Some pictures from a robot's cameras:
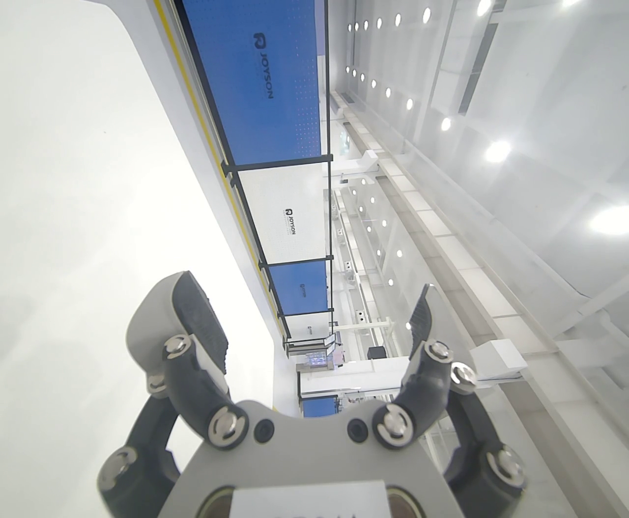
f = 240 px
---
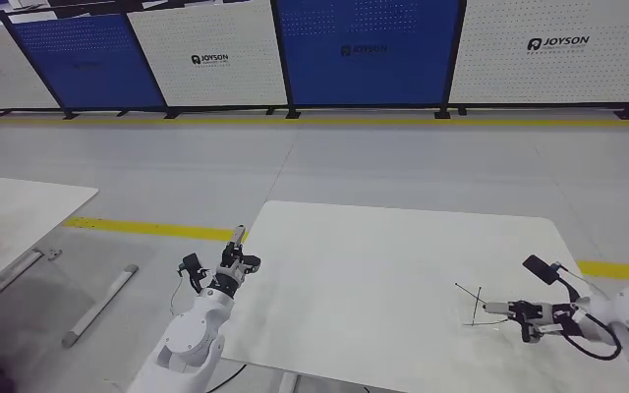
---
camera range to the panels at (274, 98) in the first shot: 191cm.
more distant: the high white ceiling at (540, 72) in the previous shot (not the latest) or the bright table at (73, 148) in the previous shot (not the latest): The high white ceiling.
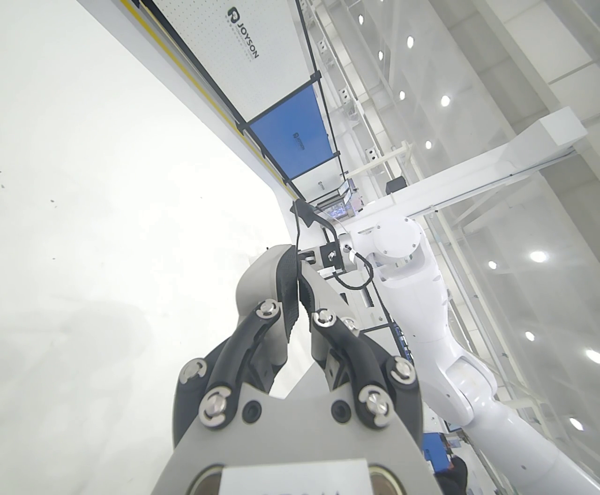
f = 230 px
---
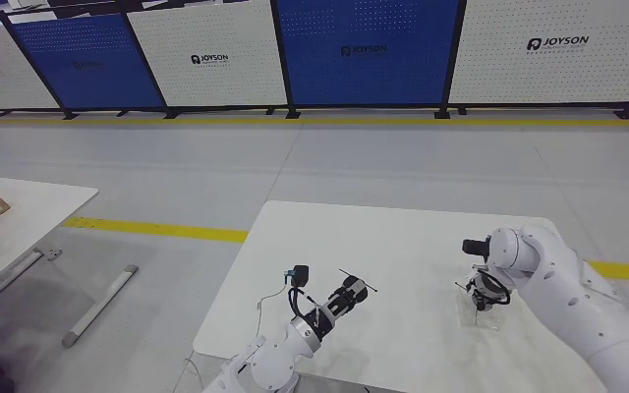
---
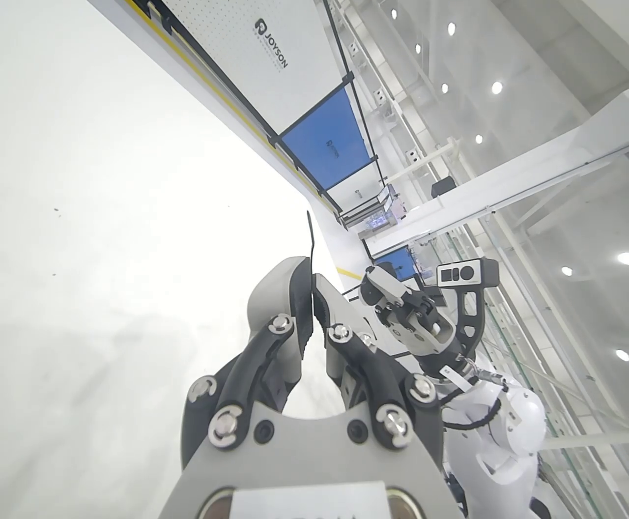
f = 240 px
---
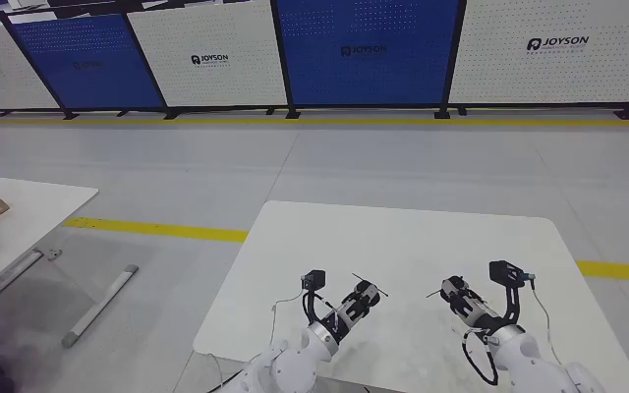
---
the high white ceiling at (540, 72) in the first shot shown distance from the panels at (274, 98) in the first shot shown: 286cm.
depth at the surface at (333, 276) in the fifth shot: 65cm.
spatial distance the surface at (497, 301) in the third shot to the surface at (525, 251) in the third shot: 127cm.
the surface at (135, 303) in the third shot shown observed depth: 20cm.
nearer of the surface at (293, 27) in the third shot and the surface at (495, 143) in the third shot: The surface at (293, 27) in the third shot.
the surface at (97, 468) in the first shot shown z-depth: 19cm.
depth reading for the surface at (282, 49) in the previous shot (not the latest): 165cm.
